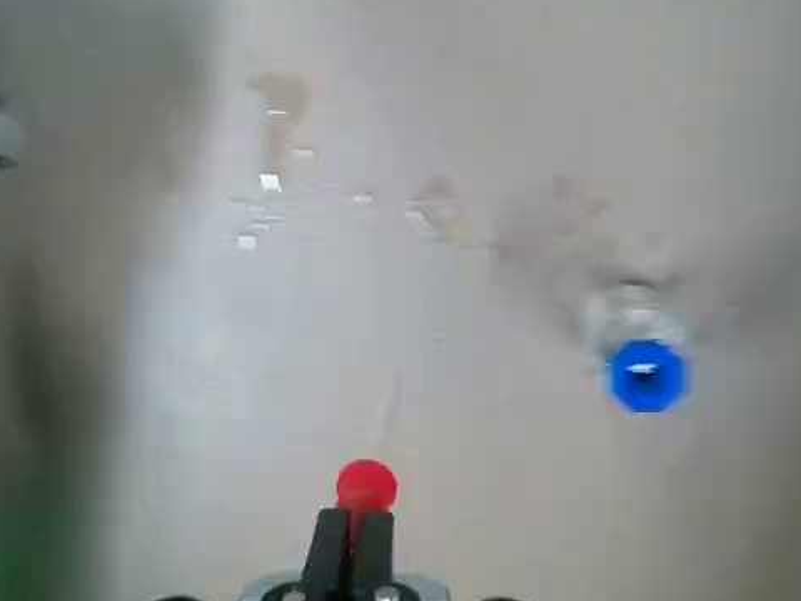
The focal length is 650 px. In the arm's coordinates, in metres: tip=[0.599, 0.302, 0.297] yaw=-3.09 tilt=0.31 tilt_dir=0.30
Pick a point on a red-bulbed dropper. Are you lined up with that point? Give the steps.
Red-bulbed dropper: at (367, 484)
Going straight down, the gripper lands at: (514, 316)
Offset right in the image ≈ -0.004 m
Offset up in the image ≈ 0.007 m, after correcting for the viewing angle (in raw pixels, the point is below the landing spot)
Image right, in the arm's axes = (cos(yaw), sin(yaw)) = (cos(-3.09), sin(-3.09)) = (-0.999, -0.052)
Image up, in the arm's axes = (-sin(yaw), cos(yaw)) = (0.052, -0.999)
Move = offset right × image right + offset up × image up = -0.004 × (-0.999, -0.052) + 0.007 × (0.052, -0.999) = (0.004, -0.007) m
Goal = tip + move = (0.599, 0.302) + (0.004, -0.007) = (0.603, 0.295) m
Length of the move = √(0.004² + (-0.007)²) = 0.008 m
Lined up (within 0.02 m)? 0.008 < 0.02, so yes
